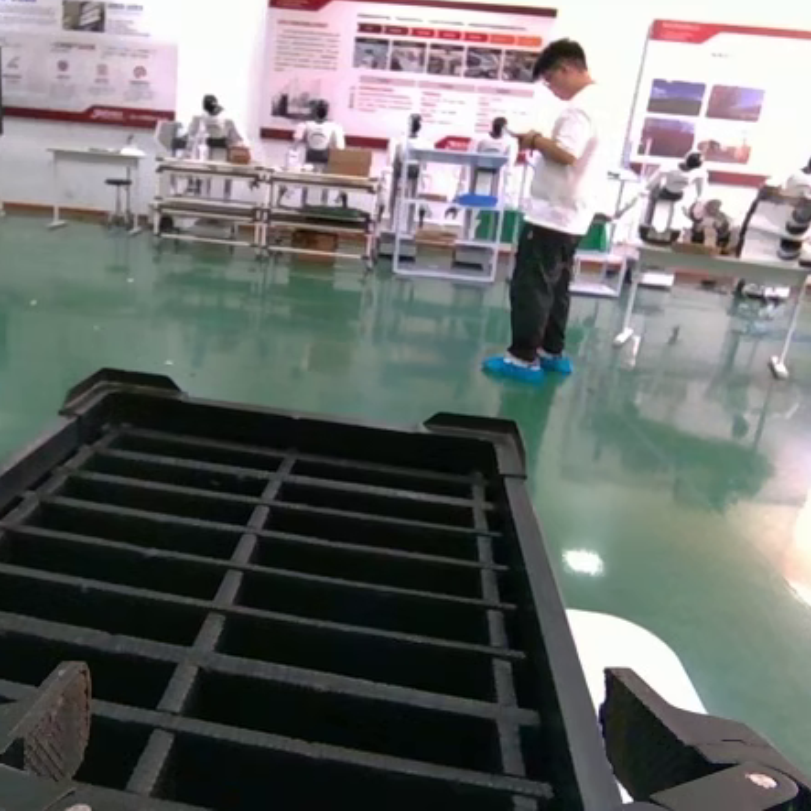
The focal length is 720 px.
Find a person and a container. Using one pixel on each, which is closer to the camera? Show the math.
Person: at (550, 209), depth ≈ 321.5 cm
Container: at (264, 537), depth ≈ 42.9 cm
Comparison: 42.9 < 321.5
Answer: container
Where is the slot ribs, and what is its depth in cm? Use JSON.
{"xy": [345, 760], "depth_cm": 27.2}
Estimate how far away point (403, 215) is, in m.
5.888
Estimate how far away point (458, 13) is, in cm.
589.2
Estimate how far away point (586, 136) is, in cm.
299.6
